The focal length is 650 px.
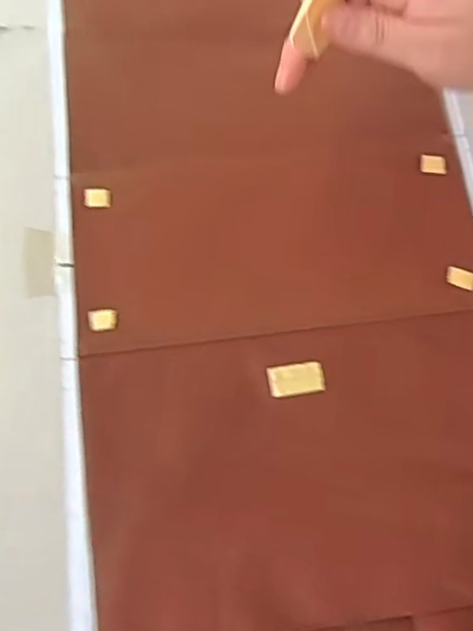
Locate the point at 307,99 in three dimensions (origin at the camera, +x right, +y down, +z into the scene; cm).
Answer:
(4.4, -13.5, 39.3)

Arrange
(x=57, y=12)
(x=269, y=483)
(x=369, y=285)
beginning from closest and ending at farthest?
(x=269, y=483) → (x=369, y=285) → (x=57, y=12)

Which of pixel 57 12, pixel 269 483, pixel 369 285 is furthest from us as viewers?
pixel 57 12

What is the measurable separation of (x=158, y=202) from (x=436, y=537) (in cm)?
23.3

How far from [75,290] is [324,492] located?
0.174 meters

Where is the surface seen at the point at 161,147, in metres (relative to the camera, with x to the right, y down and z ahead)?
(-0.045, -0.102, 0.387)

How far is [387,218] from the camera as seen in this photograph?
0.379 metres

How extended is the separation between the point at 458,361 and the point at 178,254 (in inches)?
6.58

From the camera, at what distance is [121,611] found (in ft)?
1.054

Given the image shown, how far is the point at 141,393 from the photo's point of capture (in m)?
0.349

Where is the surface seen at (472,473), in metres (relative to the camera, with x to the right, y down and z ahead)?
(0.122, 0.080, 0.338)

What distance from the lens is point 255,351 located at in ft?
1.172

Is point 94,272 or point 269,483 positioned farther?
point 94,272

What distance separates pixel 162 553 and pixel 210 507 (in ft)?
0.101

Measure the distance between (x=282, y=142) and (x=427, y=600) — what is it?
0.260 metres

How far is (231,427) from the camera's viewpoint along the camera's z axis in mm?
344

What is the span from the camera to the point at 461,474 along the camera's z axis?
33.7cm

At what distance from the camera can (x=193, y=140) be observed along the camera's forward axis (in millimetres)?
390

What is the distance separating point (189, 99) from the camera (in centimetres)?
39.7

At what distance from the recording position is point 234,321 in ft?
1.189

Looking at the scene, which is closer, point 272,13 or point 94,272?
point 94,272

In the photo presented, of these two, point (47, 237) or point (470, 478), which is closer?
point (470, 478)

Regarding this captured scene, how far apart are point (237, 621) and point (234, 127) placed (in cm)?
27.1
